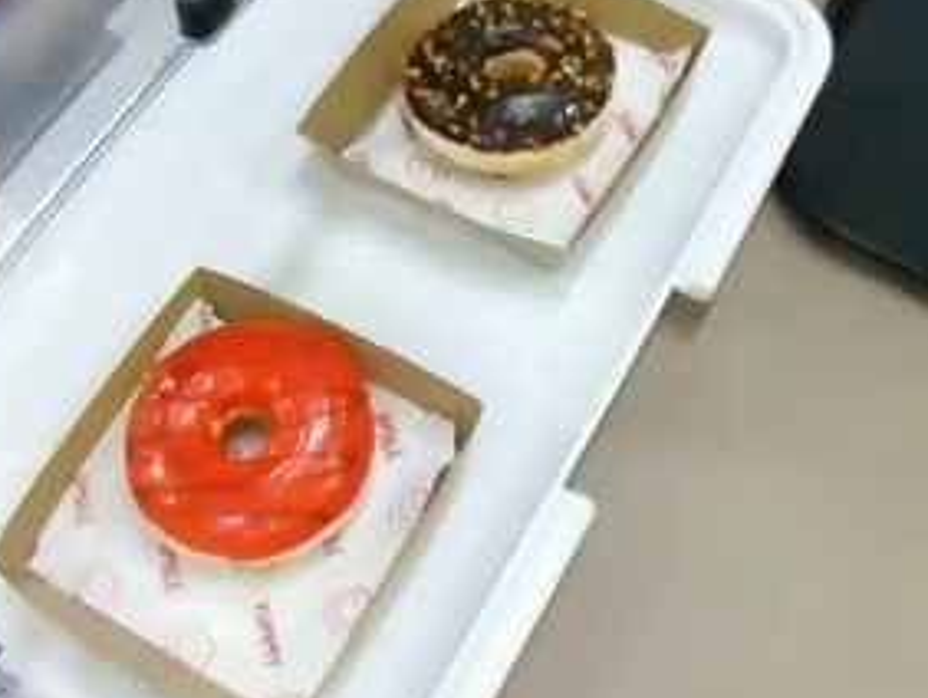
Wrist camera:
Input: Is the gripper opening of 16 cm wide enough to fit around the donut @ (251, 446)?
Output: Yes.
Input: To put the cardboard holder @ (228, 297) at the donut @ (251, 446), which way in the frame must it move? Answer with up or down.
Output: Down.
Input: Please say which way the cardboard holder @ (228, 297) must be moved horizontally for it to be centred in this photo.
Output: Right.
